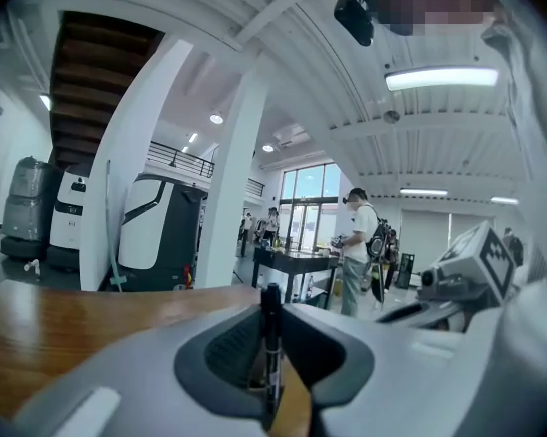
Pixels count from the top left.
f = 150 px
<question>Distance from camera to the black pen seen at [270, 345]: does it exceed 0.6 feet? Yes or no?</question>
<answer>no</answer>
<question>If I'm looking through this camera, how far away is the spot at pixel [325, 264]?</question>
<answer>5 feet</answer>
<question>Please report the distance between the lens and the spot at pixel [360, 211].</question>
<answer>4 feet</answer>
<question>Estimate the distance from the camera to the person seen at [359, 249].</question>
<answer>4 feet</answer>
